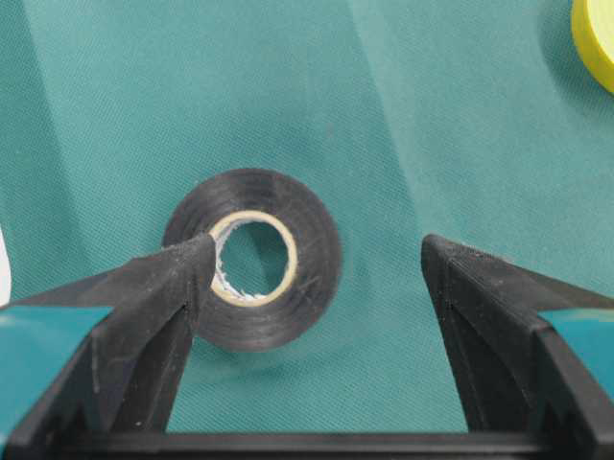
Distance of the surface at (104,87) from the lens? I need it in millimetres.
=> 263 millimetres.
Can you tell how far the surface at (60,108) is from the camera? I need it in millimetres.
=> 264 millimetres.
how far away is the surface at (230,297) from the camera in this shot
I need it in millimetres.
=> 232 millimetres.
